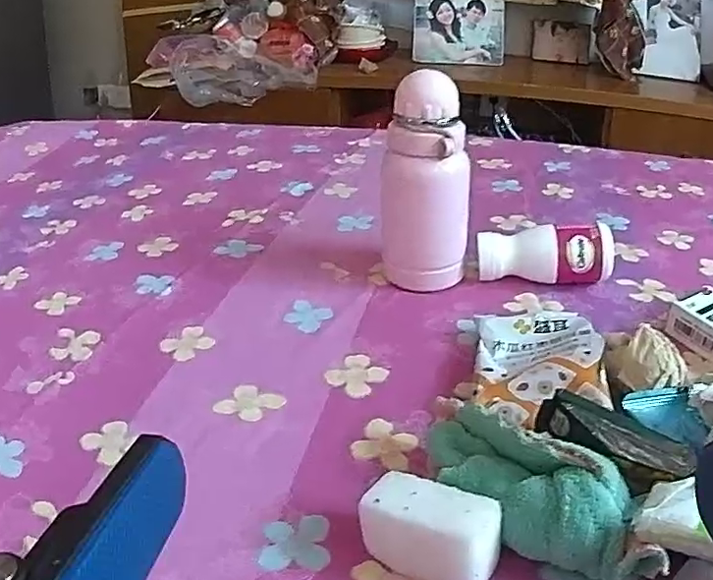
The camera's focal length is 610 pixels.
Query: Please determine how far apart the crumpled green cloth @ <539, 492> and the white rectangular sponge block @ <430, 531> are. I need it in inches. No need to be exact.
Result: 2 in
Query: Please determine how far apart the pink flowered cloth @ <92, 281> and the upright pink flask @ <424, 184> are.
A. 6 in B. 12 in C. 26 in D. 3 in
Result: B
Query: Please determine how far apart point <556, 399> and point <496, 145> are.
A. 24 in B. 35 in
Result: A
Query: Please determine how far apart point <240, 50> and point <512, 147> are.
A. 374 in B. 79 in C. 172 in D. 37 in
Result: D
Query: Please determine how far apart point <307, 323> and point <9, 134> are.
A. 64 in B. 30 in C. 15 in
Result: B
Query: Camera distance of the crumpled green cloth @ <539, 492>?
A. 3 in B. 5 in C. 10 in D. 7 in
Result: C
Query: Does the pink flowered cloth @ <92, 281> lie farther from the camera than the upright pink flask @ <424, 184>?
A. No B. Yes
Result: B
